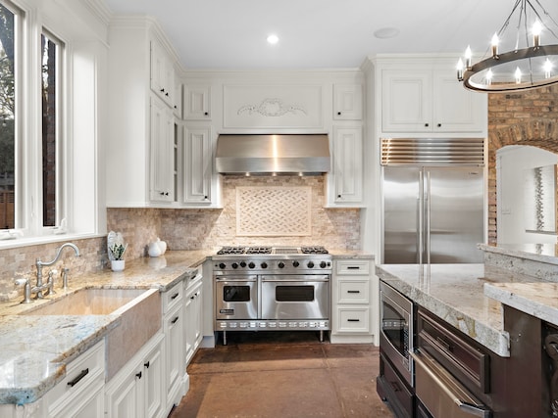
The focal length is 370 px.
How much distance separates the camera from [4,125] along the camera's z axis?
83.3 inches

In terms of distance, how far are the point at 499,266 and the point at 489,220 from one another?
1856 mm

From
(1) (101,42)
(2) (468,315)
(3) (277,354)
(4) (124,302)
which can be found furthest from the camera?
(3) (277,354)

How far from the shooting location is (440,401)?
171 centimetres

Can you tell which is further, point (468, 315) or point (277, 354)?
point (277, 354)

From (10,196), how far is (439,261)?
3589 mm

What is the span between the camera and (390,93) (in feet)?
12.4

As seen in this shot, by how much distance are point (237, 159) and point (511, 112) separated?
3.10m

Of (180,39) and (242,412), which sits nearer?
(242,412)

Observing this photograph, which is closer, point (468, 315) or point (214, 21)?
point (468, 315)

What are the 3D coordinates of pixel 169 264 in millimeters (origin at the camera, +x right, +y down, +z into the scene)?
(-942, 480, 3185)

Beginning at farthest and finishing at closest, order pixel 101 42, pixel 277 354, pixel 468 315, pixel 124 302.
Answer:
pixel 277 354 > pixel 101 42 > pixel 124 302 > pixel 468 315

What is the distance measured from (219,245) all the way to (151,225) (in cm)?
81

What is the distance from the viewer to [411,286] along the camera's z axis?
6.59 feet

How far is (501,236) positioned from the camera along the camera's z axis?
7.29 metres

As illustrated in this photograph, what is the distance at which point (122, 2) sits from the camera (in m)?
2.81

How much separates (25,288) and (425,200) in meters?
3.33

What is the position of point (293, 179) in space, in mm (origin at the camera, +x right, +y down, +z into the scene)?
(178, -354, 4448)

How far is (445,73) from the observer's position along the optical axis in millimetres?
3754

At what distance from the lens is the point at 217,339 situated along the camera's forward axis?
13.0 ft

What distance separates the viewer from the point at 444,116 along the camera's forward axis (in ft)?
12.4

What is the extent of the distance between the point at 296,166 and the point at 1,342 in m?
2.96

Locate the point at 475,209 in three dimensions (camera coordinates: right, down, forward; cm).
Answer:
(197, 1, 370)
